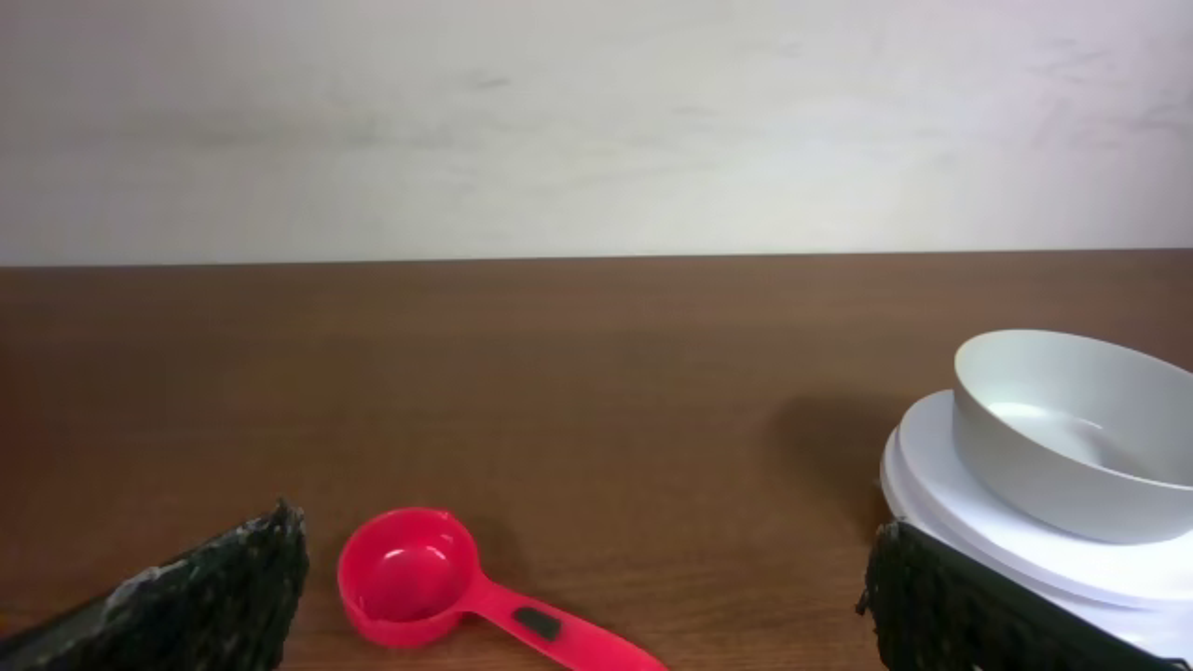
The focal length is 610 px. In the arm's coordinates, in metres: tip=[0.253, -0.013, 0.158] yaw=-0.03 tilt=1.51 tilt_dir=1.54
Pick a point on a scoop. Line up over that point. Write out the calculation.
Scoop: at (412, 576)
Where the gripper would land: below the picture
Offset right in the picture ~ -0.085 m
Offset up in the picture ~ 0.121 m
Picture right, in the arm's axes = (cos(yaw), sin(yaw)) = (cos(-0.03), sin(-0.03)) = (1.000, -0.030)
Picture up, in the arm's axes = (-sin(yaw), cos(yaw)) = (0.030, 1.000)
Move = offset right * picture right + offset up * picture up = -0.085 * (1.000, -0.030) + 0.121 * (0.030, 1.000) = (-0.081, 0.124) m
Goal = tip + move = (0.253, -0.013) + (-0.081, 0.124) = (0.172, 0.111) m
Length of the move = sqrt((-0.081)**2 + 0.124**2) = 0.148 m
Lined up before moving (within 0.02 m)? 0.148 >= 0.02, so no
